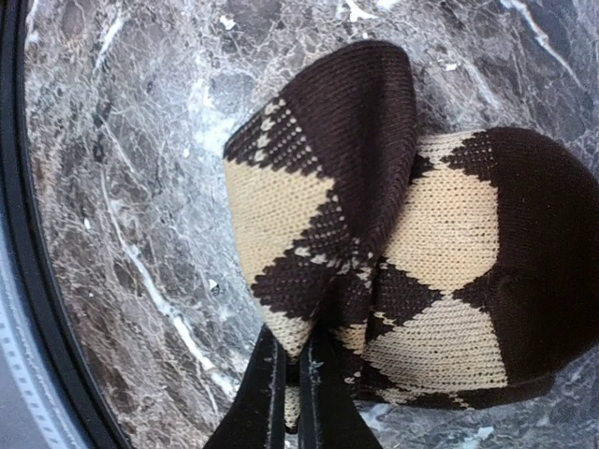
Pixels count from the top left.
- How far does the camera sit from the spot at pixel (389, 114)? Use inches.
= 2.5
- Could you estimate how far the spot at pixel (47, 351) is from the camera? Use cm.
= 15.1
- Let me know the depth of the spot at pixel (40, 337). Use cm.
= 15.2
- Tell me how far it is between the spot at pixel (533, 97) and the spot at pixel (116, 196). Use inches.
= 6.2
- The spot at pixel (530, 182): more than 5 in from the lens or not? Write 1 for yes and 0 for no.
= 0
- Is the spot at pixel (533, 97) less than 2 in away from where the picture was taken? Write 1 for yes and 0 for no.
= 0
